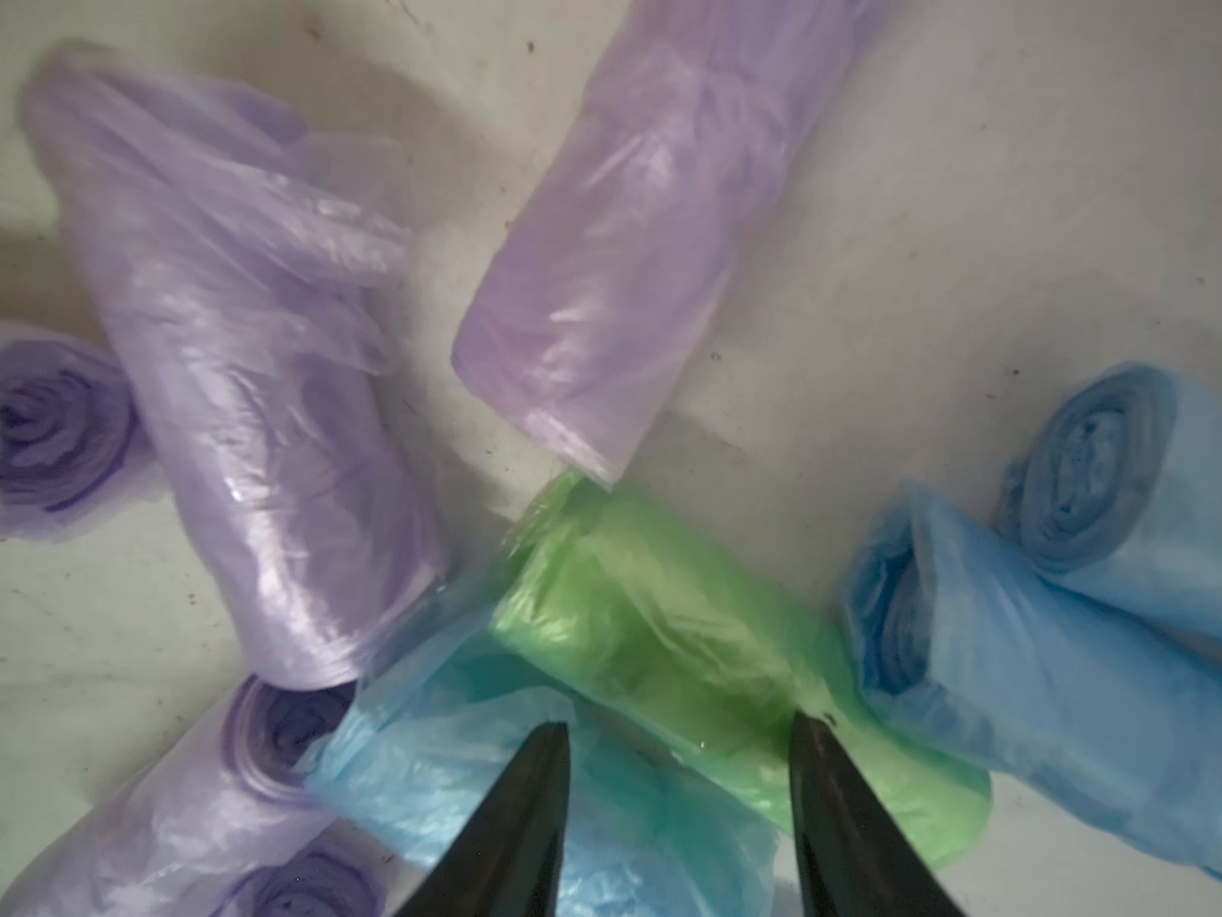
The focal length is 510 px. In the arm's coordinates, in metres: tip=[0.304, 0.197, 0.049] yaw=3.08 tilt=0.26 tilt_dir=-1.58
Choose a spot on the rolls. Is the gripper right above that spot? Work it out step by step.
Rolls: at (654, 636)
Spot straight below the gripper: (682, 740)
Gap right in the picture ≈ -0.006 m
Gap up in the picture ≈ 0.019 m
Picture right, in the arm's axes = (cos(yaw), sin(yaw)) = (cos(3.08), sin(3.08)) = (-0.998, 0.062)
Picture up, in the arm's axes = (-sin(yaw), cos(yaw)) = (-0.062, -0.998)
Move = gap right × picture right + gap up × picture up = -0.006 × (-0.998, 0.062) + 0.019 × (-0.062, -0.998) = (0.005, -0.019) m
Goal = tip + move = (0.304, 0.197) + (0.005, -0.019) = (0.309, 0.178) m
Distance to move = √(0.005² + (-0.019)²) = 0.01965 m
Lined up (within 0.02 m)? 0.01965 < 0.02, so yes
